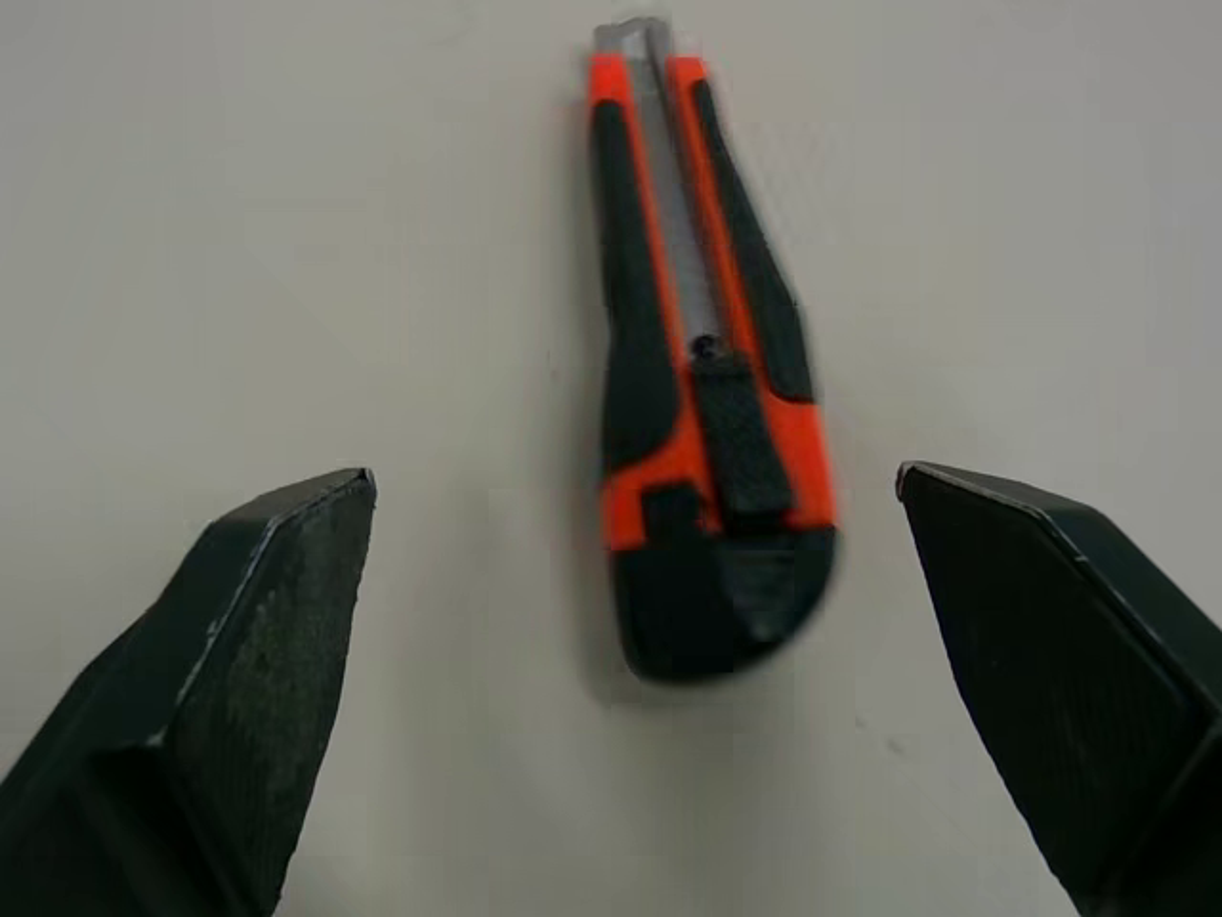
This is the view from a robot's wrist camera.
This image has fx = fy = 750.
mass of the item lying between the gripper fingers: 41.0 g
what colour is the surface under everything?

light grey, slightly beige

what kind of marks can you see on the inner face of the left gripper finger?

it has pale scuffs and smudges on its dark surface.

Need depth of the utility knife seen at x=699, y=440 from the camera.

The camera is 12.6 cm from the utility knife seen at x=699, y=440.

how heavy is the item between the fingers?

41.0 g

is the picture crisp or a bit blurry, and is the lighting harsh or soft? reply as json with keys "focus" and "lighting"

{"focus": "a bit blurry", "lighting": "soft"}

